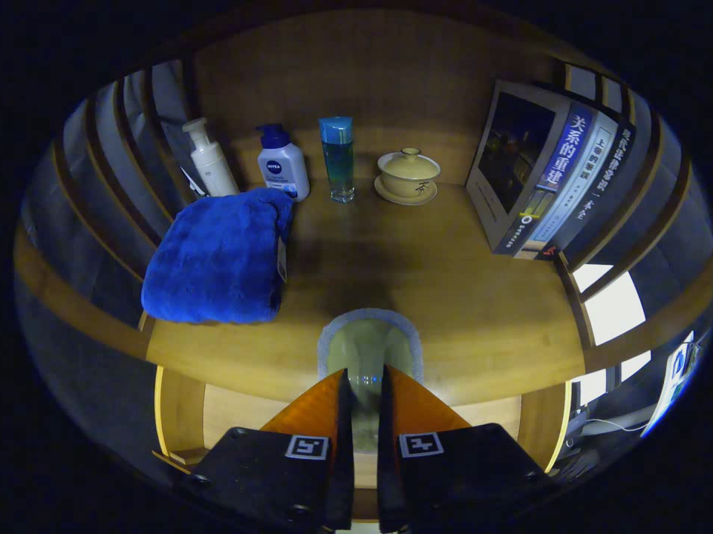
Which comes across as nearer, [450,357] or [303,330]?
[450,357]

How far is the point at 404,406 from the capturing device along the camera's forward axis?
0.294ft

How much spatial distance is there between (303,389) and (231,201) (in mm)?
270

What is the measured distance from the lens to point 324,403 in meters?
0.094

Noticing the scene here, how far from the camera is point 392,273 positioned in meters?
0.272

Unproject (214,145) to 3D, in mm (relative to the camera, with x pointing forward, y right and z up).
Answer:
(256, -200, 197)

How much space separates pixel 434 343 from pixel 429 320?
0.029 meters

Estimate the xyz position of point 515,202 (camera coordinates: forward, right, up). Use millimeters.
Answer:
(227, 180, 88)

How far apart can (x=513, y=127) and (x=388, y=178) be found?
0.189 meters

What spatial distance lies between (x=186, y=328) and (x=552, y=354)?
43.2cm

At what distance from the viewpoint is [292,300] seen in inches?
9.98

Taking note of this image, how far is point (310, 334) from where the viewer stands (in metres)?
0.229

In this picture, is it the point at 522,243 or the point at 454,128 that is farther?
the point at 454,128

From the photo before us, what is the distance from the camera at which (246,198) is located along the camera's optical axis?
9.83 inches

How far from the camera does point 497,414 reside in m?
0.255

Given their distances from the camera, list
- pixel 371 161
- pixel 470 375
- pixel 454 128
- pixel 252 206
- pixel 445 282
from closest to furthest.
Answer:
pixel 470 375, pixel 252 206, pixel 445 282, pixel 454 128, pixel 371 161

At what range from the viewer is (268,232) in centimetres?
23.0

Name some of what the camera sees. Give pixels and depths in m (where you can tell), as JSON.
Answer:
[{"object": "folded blue towel", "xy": [217, 259], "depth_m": 0.214}, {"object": "wooden countertop", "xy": [477, 297], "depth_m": 0.247}, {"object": "blue cap", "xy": [275, 136], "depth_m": 0.253}, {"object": "clear blue-capped bottle", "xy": [337, 159]}, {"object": "saucer", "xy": [393, 197], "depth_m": 0.330}, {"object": "open drawer", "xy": [240, 415], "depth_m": 0.271}]
